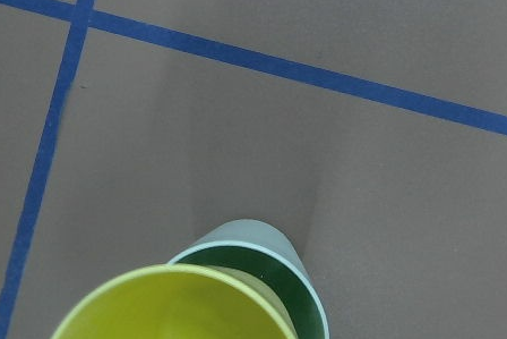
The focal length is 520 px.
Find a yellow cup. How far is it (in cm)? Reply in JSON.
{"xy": [161, 321], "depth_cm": 20.4}
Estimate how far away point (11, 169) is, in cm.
29.7
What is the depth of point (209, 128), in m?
0.292
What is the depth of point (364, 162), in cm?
28.8
